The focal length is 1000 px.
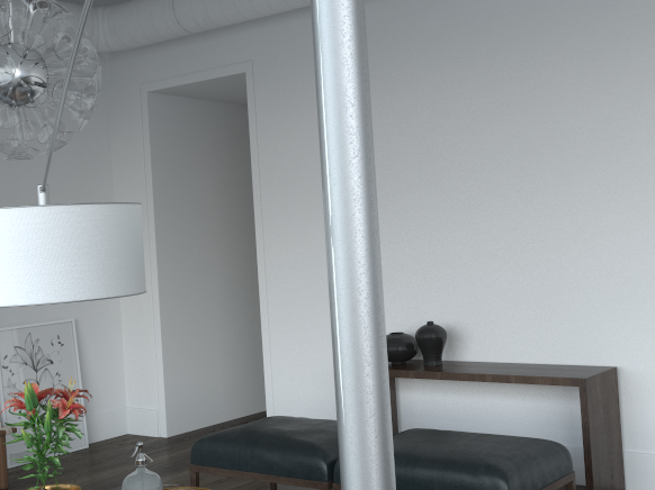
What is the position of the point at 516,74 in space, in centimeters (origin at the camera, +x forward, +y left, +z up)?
(526, -100, 90)

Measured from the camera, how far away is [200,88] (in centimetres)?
697

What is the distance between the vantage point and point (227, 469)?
4.60 meters

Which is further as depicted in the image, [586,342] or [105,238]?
[586,342]

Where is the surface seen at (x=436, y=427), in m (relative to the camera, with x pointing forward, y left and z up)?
(5.68, -0.61, -1.03)

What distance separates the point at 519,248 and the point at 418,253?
0.63m

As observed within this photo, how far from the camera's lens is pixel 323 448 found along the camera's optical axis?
4330mm

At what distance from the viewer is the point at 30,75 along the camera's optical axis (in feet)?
9.81

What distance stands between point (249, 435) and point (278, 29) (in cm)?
276

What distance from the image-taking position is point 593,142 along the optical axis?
5.03 m

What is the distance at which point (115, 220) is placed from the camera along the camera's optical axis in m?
2.12

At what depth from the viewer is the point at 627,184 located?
493 centimetres

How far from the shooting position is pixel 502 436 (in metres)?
4.22

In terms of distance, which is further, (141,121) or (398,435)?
(141,121)

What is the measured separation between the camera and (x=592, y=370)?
16.1 feet

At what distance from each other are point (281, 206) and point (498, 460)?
9.23ft

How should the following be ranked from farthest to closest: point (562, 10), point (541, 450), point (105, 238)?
point (562, 10), point (541, 450), point (105, 238)

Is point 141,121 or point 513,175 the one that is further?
point 141,121

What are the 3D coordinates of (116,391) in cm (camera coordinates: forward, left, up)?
(721, 152, -105)

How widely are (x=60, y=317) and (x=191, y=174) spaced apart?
1401 millimetres

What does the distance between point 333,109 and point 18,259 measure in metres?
1.72

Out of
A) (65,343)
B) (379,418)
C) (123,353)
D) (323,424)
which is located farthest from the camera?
(123,353)

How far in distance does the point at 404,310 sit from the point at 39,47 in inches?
126
